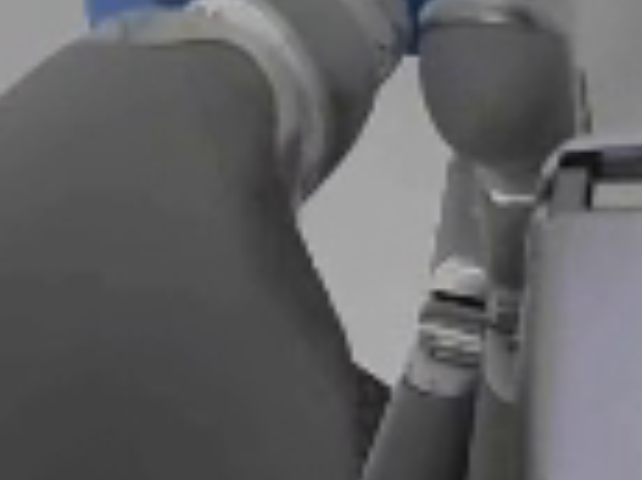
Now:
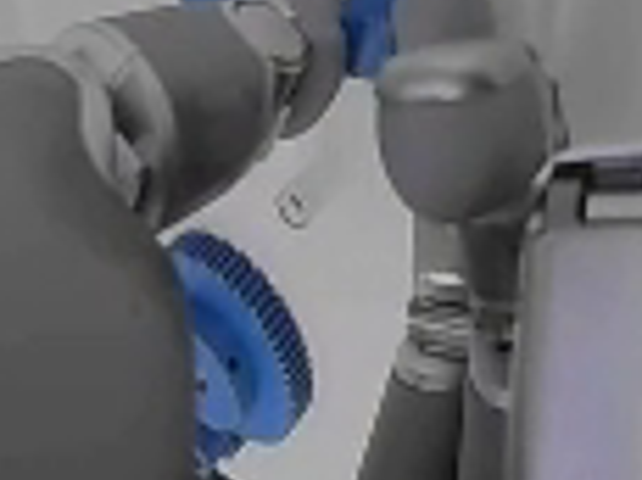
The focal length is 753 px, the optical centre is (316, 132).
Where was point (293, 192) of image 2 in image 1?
out of view
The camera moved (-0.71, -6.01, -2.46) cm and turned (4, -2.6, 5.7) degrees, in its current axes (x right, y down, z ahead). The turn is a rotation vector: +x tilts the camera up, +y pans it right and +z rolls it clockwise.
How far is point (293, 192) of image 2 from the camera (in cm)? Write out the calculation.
In image 1: out of view, so can't triangulate
Estimated depth ≈ 16.8 cm
